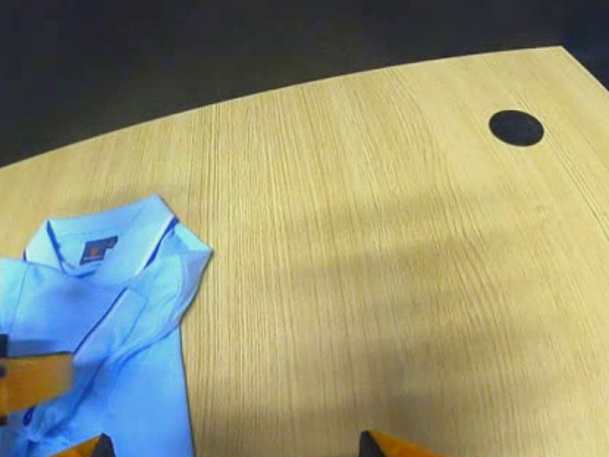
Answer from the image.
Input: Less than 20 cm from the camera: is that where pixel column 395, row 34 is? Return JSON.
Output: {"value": false}
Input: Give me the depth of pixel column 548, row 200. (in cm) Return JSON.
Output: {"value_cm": 36.2}
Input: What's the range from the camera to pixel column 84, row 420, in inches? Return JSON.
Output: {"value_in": 11.9}
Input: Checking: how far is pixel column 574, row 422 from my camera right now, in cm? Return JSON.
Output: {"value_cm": 24.4}
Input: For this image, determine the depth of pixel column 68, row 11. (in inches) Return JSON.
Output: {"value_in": 14.6}
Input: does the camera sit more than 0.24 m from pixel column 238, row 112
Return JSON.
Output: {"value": true}
